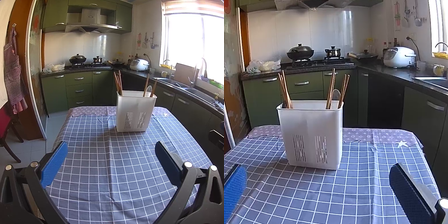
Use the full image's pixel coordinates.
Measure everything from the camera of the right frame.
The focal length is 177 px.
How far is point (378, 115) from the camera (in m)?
1.533
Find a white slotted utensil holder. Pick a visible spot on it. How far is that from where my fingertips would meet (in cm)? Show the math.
Where the fingertips would meet: at (317, 167), depth: about 12.9 cm
White slotted utensil holder: at (313, 134), depth: about 38.5 cm
Ahead = object depth - fingertip depth = 38.5 - 12.9 = 25.6 cm
Right of the fingertips: about -0.6 cm
Down from the fingertips: about -0.3 cm
Distance = sqrt(ahead^2 + right^2 + down^2) = sqrt(25.6^2 + (-0.6)^2 + (-0.3)^2) = 25.6 cm
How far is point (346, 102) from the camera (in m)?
2.011
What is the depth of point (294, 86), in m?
1.859
